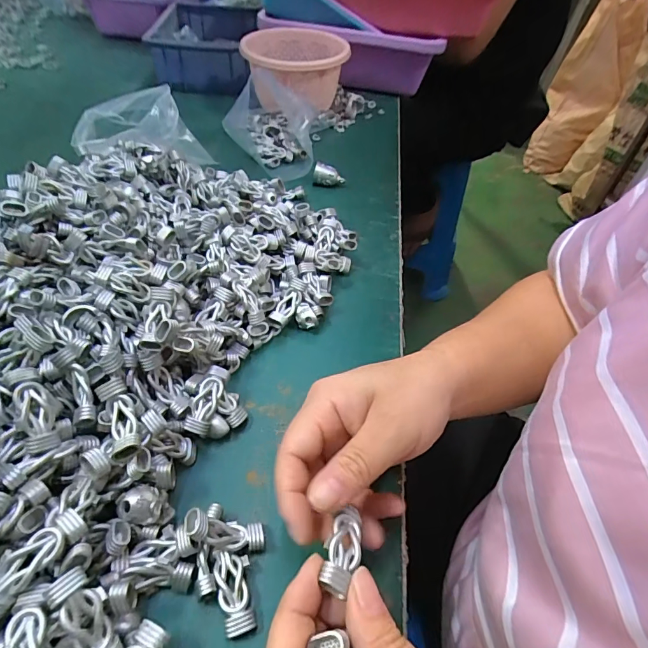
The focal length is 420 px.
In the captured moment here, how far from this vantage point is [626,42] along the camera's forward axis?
4.727ft

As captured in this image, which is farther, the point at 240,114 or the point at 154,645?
the point at 240,114

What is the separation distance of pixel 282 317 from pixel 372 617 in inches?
8.44

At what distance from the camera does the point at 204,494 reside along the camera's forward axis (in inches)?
9.97

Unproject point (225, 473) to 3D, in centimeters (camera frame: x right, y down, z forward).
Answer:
(-6.2, 9.4, 26.4)

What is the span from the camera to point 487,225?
1625mm

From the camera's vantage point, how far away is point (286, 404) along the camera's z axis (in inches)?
11.85

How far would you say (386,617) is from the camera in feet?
0.543

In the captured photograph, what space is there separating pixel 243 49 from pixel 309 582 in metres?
0.630

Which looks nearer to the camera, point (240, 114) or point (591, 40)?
point (240, 114)

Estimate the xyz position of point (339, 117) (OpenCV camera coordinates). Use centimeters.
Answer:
(2.2, -29.7, 60.3)

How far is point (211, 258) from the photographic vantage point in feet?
1.126

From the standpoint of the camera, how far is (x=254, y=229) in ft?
1.233

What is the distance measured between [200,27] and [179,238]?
2.282ft

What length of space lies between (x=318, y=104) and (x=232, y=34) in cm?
31.0

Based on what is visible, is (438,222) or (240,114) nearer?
(240,114)

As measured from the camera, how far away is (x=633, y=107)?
1.312 m

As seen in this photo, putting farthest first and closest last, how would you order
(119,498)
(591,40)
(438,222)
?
(591,40), (438,222), (119,498)

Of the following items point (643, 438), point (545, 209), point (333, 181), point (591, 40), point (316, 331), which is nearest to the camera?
point (643, 438)

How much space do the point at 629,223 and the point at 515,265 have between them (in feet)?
4.871

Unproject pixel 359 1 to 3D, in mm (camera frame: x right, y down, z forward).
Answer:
(52, -471, 612)

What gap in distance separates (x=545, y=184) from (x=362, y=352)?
1888 millimetres

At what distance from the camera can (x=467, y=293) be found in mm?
1576
